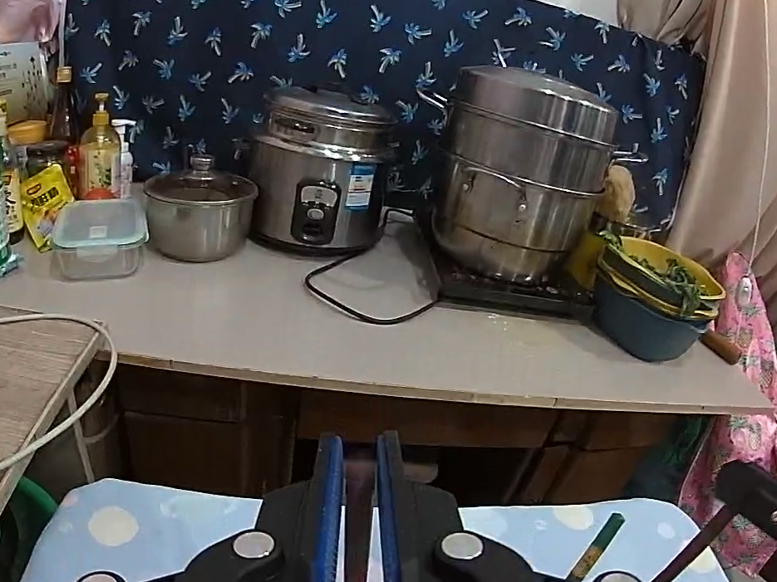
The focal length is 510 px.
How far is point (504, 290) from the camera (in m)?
0.79
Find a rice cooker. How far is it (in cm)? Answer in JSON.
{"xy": [323, 147], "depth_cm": 76.9}
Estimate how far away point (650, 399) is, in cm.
65.2
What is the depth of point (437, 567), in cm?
7.5
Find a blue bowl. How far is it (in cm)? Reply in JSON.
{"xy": [656, 338], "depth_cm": 71.7}
